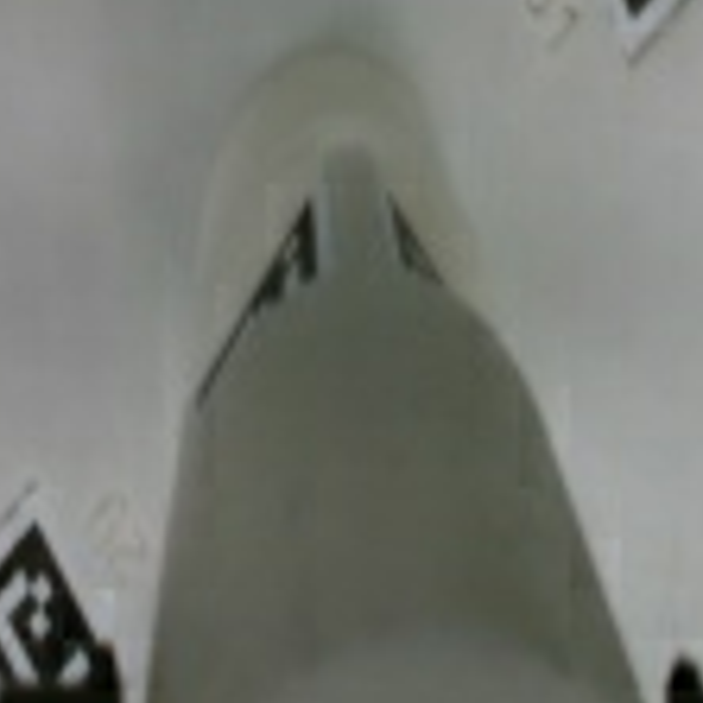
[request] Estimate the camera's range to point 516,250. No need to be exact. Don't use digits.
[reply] One hundred sixty-six millimetres
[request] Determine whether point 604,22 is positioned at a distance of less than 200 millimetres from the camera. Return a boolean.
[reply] True
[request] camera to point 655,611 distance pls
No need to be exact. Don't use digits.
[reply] One hundred eighty-three millimetres
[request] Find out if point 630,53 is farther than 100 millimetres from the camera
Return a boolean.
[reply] True
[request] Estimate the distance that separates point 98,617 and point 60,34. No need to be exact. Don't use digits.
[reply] Fifty-seven millimetres
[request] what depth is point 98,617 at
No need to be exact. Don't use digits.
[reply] One hundred seventy-three millimetres
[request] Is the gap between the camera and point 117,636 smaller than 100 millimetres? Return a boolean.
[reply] False
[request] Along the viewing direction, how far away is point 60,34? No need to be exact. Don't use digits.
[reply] One hundred fifty-two millimetres
